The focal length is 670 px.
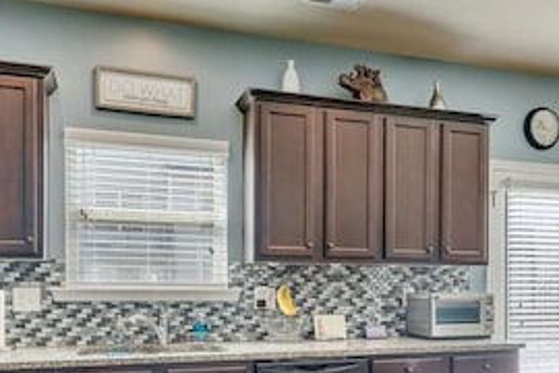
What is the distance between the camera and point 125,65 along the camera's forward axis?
13.5 ft

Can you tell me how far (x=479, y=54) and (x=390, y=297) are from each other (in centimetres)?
174

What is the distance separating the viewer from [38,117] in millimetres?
3593

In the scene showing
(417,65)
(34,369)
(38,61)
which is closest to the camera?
(34,369)

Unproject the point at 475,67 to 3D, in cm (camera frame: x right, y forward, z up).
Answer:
(140, 482, 83)

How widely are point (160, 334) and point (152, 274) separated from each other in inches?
13.8

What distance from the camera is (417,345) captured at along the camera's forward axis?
150 inches

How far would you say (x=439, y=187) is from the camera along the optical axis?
4216 millimetres

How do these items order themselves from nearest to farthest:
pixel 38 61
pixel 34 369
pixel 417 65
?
1. pixel 34 369
2. pixel 38 61
3. pixel 417 65

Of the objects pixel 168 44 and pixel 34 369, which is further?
pixel 168 44

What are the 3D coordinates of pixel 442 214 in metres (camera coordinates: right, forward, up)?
(1.03, 4.20, -0.18)

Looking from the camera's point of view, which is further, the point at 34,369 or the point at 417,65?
the point at 417,65

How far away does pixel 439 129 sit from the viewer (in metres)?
4.27

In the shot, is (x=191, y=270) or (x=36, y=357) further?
(x=191, y=270)

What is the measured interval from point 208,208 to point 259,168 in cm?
44

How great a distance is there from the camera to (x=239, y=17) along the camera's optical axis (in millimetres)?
4108

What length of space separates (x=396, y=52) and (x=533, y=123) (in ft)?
3.81

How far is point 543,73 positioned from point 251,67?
220cm

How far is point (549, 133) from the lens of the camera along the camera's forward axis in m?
4.89

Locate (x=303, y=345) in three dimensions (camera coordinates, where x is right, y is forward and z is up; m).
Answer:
(0.14, 3.84, -0.92)

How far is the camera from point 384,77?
15.1ft

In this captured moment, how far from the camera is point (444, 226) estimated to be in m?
4.19

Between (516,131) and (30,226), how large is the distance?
3303mm
